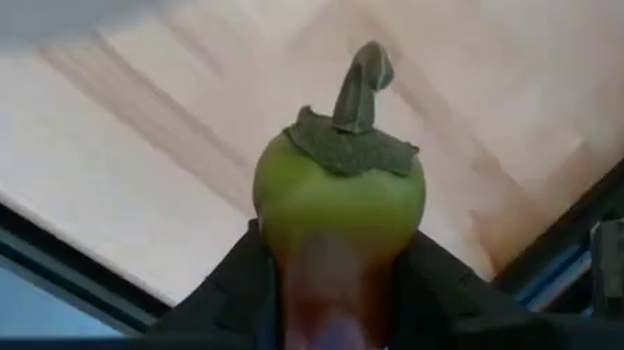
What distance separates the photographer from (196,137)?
0.22 m

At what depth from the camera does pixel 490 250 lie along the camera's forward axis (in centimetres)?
28.7

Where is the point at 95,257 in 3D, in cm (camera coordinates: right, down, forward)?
(-11.5, 4.4, 23.3)

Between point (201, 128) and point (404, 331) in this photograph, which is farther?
point (201, 128)

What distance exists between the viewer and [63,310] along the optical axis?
0.787ft

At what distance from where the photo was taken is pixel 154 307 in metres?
0.25

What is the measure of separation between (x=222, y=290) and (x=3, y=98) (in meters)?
0.18

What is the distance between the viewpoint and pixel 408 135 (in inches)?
9.64

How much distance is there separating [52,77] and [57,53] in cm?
1.1

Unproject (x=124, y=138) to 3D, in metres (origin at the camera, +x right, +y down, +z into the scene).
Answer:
(-0.090, -0.017, 0.211)

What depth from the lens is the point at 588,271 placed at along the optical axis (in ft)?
0.93

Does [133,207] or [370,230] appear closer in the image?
[370,230]

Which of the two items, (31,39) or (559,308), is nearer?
(31,39)

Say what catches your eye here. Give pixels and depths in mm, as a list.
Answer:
- green-and-red pepper (338, 195): 80 mm

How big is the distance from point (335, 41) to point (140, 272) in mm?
159

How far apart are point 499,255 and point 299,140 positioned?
24.3cm

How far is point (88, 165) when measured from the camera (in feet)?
0.70

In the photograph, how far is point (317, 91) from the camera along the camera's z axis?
0.735 ft
